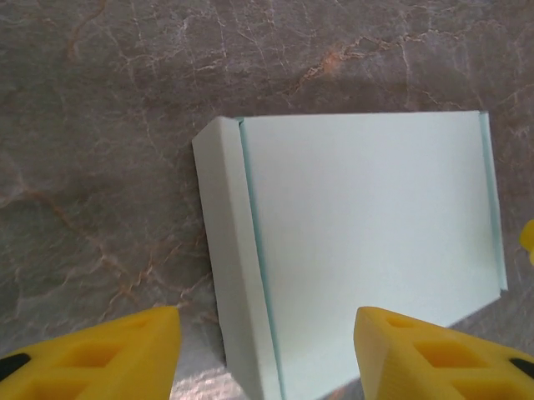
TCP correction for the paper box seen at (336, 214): 1.0 inches right, 0.5 inches up
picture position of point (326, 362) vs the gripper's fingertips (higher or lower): lower
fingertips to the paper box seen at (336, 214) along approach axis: 1.6 inches
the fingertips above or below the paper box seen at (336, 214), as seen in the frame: below
